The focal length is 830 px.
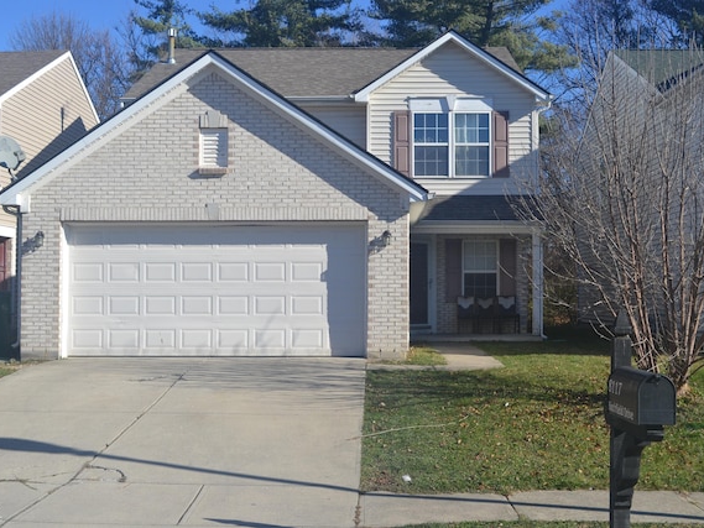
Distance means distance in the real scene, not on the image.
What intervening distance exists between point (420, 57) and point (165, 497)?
12926mm

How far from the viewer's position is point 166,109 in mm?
13436

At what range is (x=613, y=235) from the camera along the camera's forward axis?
960 cm

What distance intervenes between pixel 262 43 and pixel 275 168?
70.1ft

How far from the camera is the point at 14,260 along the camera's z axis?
19907 millimetres

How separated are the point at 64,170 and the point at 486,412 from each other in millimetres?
7980

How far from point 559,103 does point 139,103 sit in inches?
280

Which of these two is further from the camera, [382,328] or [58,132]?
[58,132]

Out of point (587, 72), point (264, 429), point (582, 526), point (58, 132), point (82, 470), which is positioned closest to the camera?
point (582, 526)

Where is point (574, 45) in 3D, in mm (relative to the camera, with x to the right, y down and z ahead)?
(2927, -2878, 10910)

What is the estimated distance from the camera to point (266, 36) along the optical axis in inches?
1312

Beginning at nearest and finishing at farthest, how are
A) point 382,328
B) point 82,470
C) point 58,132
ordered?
point 82,470
point 382,328
point 58,132

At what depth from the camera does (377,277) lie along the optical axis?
13.4 metres

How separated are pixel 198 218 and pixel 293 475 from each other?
21.5 ft

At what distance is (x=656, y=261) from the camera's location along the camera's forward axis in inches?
381

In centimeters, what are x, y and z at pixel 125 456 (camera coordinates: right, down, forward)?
(-225, 191, 828)

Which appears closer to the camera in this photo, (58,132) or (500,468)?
(500,468)

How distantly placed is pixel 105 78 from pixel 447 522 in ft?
117

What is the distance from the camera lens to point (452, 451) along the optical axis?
8428 millimetres

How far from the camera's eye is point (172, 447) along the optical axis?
28.3 ft

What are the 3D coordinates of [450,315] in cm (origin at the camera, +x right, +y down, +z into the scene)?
(215, 113, 1809)

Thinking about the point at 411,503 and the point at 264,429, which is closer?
the point at 411,503

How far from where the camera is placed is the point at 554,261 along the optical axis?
2119 cm
